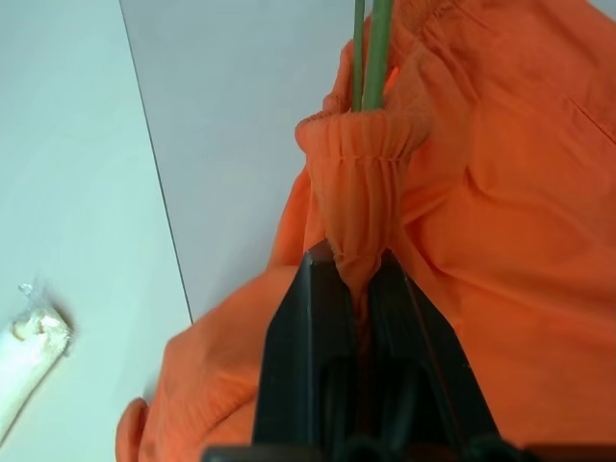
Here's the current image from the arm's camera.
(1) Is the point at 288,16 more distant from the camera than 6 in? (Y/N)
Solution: Y
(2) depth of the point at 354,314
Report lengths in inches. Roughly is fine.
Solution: It's about 3 in away.
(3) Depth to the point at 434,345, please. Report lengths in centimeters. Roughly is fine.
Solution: 6 cm from the camera.
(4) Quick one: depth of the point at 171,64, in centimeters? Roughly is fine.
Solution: That's 33 cm.
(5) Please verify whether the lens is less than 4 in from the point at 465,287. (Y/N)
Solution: N
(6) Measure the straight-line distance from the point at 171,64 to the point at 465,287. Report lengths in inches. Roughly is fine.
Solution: Estimated: 12 in.
